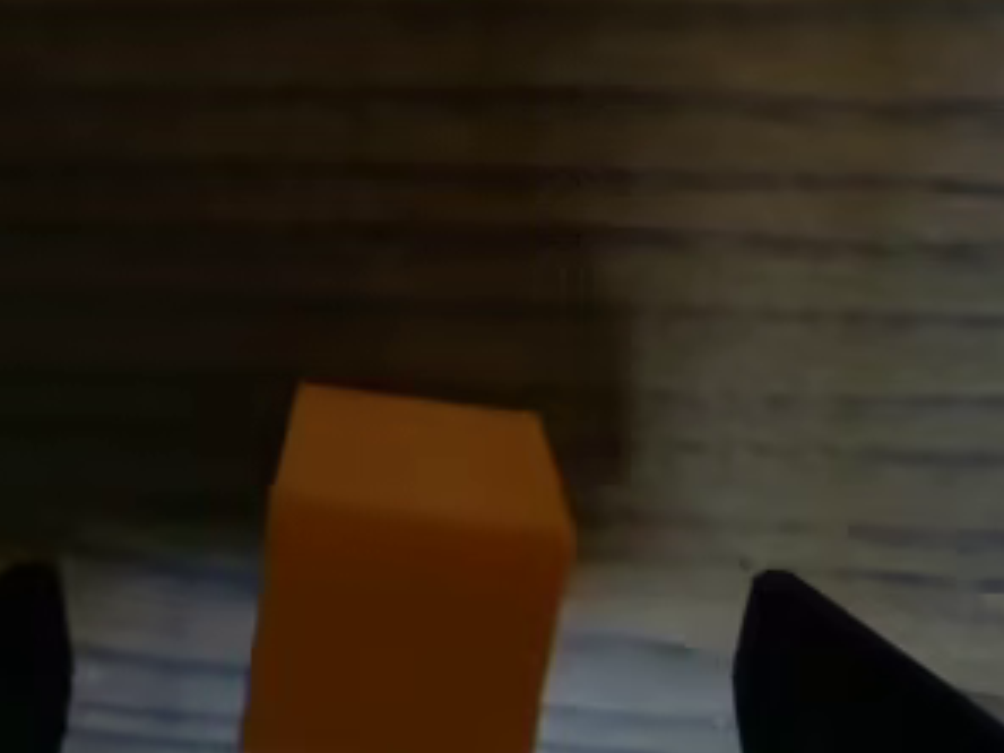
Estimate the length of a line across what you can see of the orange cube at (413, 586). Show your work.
True span ~ 2.5 cm
Edge pixels: (265, 567), (558, 606)
Apparent span = sqrt((558 - 265)**2 + (606 - 567)**2) = 296 px
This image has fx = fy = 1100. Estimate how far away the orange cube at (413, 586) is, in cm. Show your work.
Depth = focal length * true span / apparent span = 1100 * 2.5 / 296 = 9.3 cm
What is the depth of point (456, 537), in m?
0.093
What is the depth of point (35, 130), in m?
0.111
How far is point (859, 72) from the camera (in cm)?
11.0
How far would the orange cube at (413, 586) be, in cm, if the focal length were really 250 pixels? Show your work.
Depth = focal length * true span / apparent span = 250 * 2.5 / 296 = 2.1 cm
